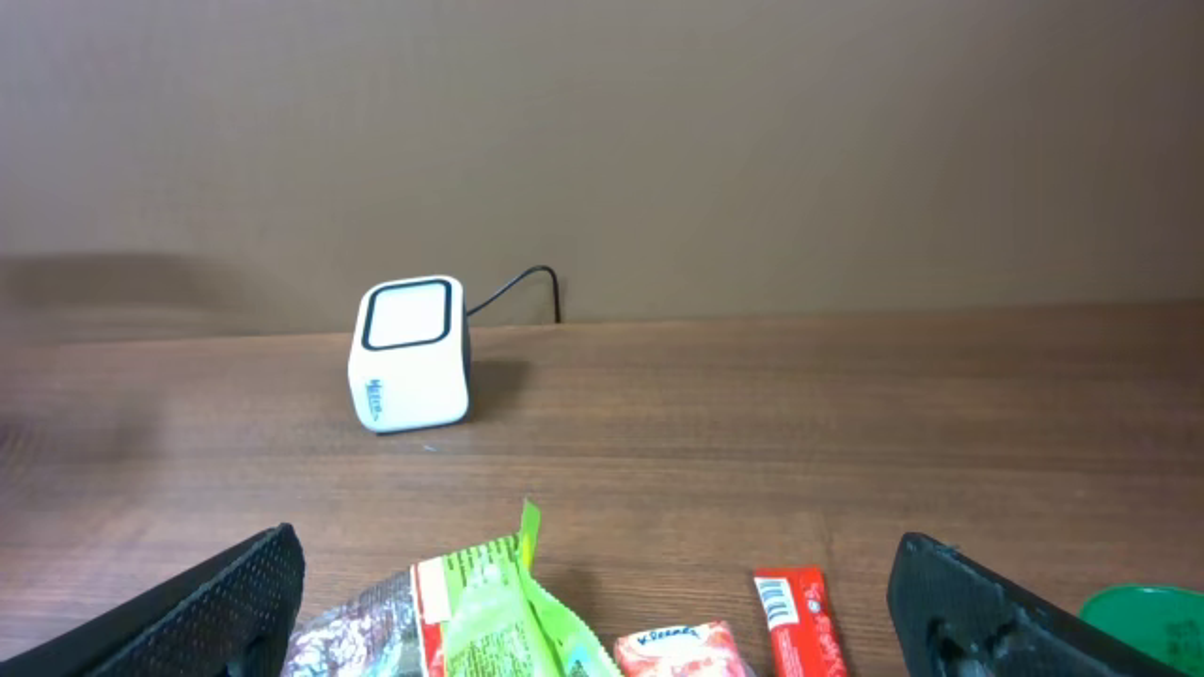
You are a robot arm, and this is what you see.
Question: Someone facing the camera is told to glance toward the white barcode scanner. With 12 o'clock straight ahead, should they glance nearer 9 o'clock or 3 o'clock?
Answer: 3 o'clock

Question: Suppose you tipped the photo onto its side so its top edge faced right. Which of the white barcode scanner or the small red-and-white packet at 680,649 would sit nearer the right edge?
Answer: the white barcode scanner

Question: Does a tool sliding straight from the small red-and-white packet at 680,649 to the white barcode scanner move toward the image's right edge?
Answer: no

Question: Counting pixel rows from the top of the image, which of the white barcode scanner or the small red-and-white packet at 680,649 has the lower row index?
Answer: the white barcode scanner

